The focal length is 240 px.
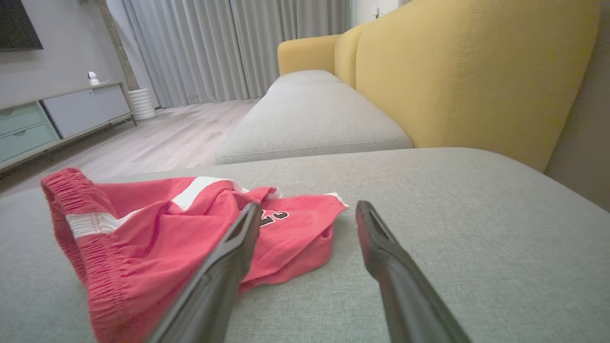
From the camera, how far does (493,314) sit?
0.165m

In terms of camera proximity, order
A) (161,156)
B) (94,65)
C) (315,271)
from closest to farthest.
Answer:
1. (315,271)
2. (161,156)
3. (94,65)

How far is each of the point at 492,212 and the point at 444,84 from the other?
37.7 centimetres

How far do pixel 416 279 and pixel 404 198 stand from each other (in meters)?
0.240

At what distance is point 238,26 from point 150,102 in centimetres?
156.1

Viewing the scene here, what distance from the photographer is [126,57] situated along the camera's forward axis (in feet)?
9.234

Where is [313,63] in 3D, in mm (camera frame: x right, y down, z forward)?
(90, -1406, 2569)

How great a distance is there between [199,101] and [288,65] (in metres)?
1.802

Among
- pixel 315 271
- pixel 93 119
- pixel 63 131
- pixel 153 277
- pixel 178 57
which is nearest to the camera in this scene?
pixel 153 277

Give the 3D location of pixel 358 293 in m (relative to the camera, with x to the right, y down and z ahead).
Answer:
(0.043, 0.082, 0.188)

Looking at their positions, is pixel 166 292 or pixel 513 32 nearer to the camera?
pixel 166 292

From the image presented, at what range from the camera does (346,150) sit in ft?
2.015

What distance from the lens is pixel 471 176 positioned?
328 mm

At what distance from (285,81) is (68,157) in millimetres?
1987

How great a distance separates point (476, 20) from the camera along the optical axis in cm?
43.2

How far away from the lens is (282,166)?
40.4 cm

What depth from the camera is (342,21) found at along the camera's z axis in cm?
314.7

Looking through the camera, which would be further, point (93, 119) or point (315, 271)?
point (93, 119)

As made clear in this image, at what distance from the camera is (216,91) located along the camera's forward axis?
3.601 m

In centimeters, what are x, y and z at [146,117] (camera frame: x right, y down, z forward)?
(-205.7, -94.8, 300.6)

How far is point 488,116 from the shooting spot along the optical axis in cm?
50.1

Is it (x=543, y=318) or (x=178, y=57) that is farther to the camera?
(x=178, y=57)

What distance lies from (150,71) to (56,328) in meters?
4.311
